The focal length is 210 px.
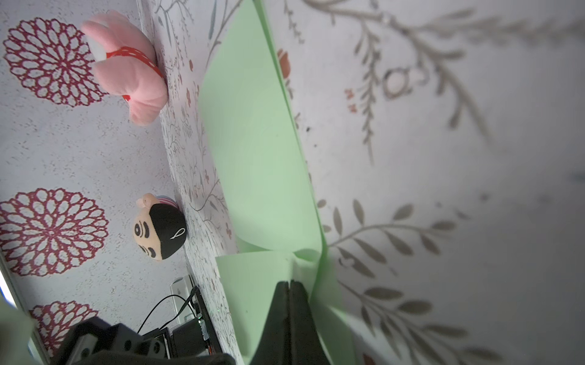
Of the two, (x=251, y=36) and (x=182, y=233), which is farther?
(x=182, y=233)

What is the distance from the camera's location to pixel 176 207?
1.700ft

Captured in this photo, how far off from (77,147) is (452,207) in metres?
0.724

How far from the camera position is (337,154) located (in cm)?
6.2

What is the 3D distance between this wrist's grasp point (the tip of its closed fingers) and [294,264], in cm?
1.3

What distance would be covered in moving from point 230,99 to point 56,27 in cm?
64.5

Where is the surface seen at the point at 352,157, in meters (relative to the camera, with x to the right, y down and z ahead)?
(0.017, -0.005, 0.058)

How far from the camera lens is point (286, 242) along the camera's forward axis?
0.097 m

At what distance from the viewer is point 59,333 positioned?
53.8 centimetres

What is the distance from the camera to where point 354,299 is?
2.69 inches

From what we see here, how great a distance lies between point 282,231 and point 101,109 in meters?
0.655

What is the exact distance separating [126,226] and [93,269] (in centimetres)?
12.7

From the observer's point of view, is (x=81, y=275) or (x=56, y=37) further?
(x=81, y=275)

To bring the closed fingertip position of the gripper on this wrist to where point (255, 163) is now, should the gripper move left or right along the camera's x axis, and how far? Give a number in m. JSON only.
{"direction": "left", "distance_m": 0.018}

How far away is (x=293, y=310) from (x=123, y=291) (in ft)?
2.543

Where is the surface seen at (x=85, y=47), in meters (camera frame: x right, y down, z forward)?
(-0.484, -0.286, 0.480)

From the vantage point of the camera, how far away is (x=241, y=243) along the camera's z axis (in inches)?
5.89

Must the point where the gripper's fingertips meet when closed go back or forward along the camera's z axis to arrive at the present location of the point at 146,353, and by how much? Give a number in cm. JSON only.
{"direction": "forward", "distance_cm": 6.9}

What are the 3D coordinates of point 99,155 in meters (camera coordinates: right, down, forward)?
(-0.492, -0.053, 0.525)

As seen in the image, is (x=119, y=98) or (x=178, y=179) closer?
(x=178, y=179)

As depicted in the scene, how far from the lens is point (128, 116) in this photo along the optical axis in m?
0.545

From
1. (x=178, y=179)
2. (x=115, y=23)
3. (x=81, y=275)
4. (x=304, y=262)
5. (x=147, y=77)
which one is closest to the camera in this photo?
(x=304, y=262)

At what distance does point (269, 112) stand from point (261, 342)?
0.255 feet

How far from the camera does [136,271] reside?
616 millimetres

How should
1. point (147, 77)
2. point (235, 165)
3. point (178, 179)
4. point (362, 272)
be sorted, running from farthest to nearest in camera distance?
point (178, 179), point (147, 77), point (235, 165), point (362, 272)

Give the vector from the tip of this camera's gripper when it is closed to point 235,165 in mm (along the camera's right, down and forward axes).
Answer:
(-34, -57, 35)

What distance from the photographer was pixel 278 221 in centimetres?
10.0
